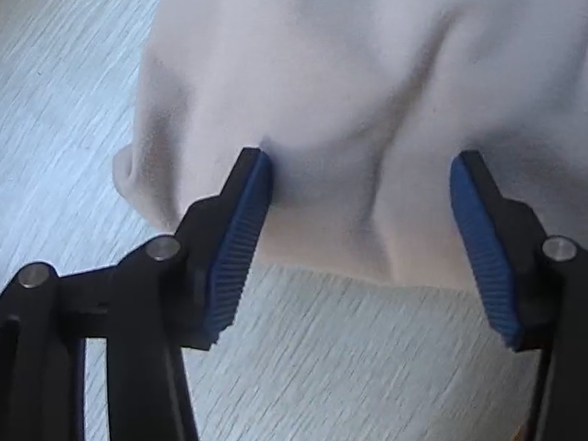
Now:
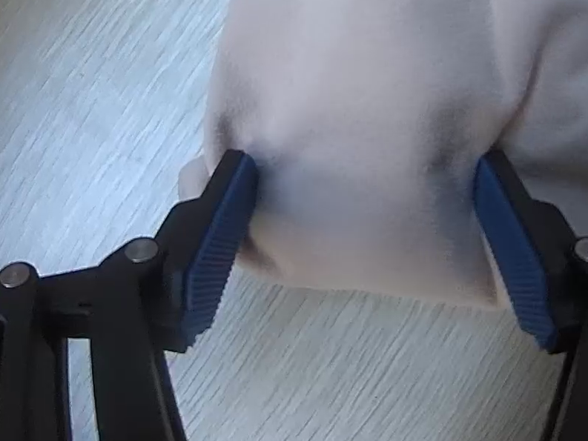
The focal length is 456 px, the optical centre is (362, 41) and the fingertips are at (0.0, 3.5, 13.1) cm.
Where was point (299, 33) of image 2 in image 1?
[216, 37]
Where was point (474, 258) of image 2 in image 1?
[374, 238]
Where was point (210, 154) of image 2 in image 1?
[136, 141]
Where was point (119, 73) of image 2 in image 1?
[72, 70]
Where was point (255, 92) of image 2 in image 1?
[181, 85]
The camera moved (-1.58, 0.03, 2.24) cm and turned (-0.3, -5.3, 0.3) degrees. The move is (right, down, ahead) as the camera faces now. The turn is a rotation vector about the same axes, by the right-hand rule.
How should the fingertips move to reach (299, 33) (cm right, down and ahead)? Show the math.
In image 1: (216, 37)
Lens distortion: too large to triangulate
Depth ≈ 12.2 cm
Right of the camera = (x − centre x) × depth ÷ focal length = (299 − 362) × 12.2 ÷ 456 = -1.7 cm
Down from the camera = (y − centre y) × depth ÷ focal length = (33 − 41) × 12.2 ÷ 456 = -0.2 cm
From the fingertips = (right, down, depth) − fingertips = (-1.7, -0.2, 12.2) − (0.0, 3.5, 13.1) = (-1.7, -3.7, -0.9) cm
Between the fingers? no
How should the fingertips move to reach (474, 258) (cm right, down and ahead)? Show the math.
In image 1: (374, 238)
Lens distortion: too large to triangulate
Depth ≈ 11.1 cm
Right of the camera ≈ 3.0 cm
Down from the camera ≈ 5.9 cm
From the fingertips = (right, down, depth) − fingertips = (3.0, 5.9, 11.1) − (0.0, 3.5, 13.1) = (3.0, 2.4, -2.0) cm
Between the fingers? no
